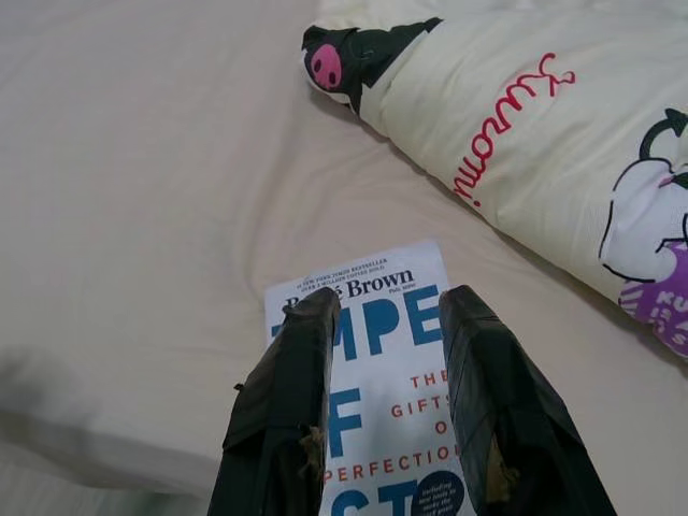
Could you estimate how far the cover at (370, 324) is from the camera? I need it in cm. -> 31.2 cm from the camera.
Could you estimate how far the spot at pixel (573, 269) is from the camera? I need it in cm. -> 30.9 cm from the camera.
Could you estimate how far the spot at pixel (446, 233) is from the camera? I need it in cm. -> 37.7 cm from the camera.
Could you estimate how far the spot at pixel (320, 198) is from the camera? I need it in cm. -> 40.7 cm from the camera.
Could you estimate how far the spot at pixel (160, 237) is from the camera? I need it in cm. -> 39.8 cm from the camera.
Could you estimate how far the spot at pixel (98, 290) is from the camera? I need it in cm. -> 37.2 cm from the camera.
